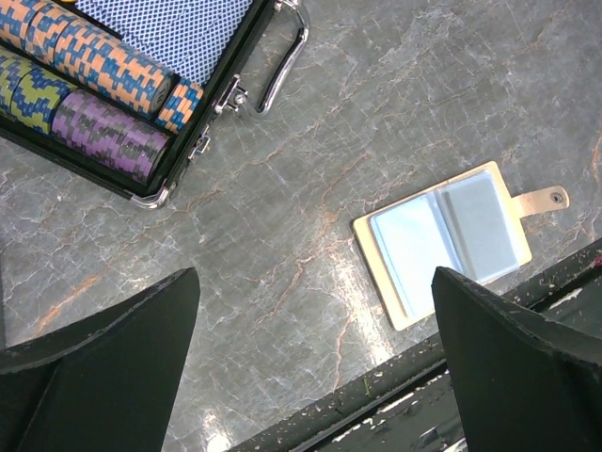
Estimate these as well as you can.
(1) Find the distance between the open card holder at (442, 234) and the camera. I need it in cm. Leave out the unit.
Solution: 36.0
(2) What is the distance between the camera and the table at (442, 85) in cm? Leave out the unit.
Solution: 37.7
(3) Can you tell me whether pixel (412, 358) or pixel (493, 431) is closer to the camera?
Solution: pixel (493, 431)
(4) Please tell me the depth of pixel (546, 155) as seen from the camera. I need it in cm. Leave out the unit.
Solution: 39.7
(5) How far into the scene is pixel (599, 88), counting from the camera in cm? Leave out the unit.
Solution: 41.6
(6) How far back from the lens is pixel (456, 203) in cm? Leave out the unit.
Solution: 36.5
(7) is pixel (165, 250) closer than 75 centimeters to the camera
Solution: yes
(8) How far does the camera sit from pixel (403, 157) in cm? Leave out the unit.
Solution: 36.5
